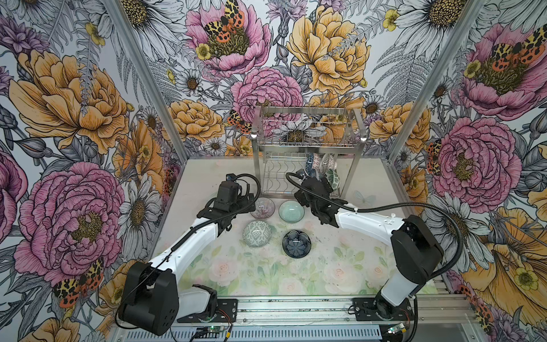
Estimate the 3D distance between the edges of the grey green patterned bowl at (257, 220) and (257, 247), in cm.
11.0
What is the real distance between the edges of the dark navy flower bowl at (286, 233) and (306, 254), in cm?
11.2
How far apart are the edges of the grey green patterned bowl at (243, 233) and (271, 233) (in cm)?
12.0
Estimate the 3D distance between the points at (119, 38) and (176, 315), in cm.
89.7
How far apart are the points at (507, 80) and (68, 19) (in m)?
1.246
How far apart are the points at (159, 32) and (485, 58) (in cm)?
112.3
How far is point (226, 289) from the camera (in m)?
0.800
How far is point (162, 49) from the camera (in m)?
0.828
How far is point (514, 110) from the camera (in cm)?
62.8
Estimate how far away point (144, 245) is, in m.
0.891
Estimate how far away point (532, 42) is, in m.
0.579
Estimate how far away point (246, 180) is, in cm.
72.3
